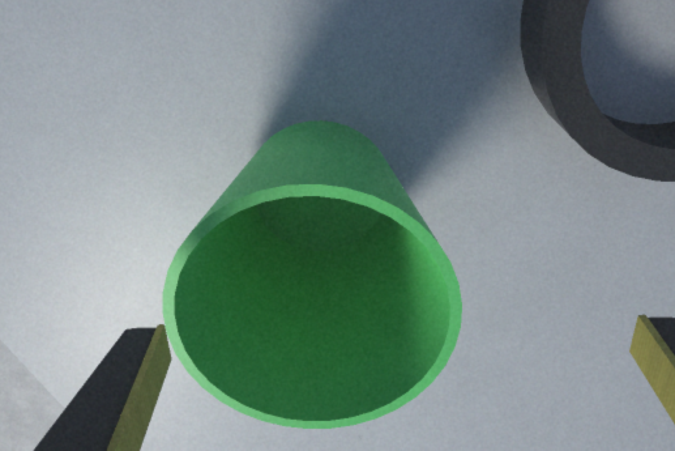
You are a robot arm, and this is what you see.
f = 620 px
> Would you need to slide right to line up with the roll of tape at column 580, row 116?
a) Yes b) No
a)
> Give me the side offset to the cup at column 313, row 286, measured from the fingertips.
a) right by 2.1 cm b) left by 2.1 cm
b)
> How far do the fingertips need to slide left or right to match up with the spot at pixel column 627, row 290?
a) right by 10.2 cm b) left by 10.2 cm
a)
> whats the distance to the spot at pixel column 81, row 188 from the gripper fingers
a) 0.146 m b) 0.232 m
a)
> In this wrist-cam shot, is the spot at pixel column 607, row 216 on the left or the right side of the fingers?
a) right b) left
a)
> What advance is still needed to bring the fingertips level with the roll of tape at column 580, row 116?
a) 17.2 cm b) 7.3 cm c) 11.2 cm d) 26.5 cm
b)
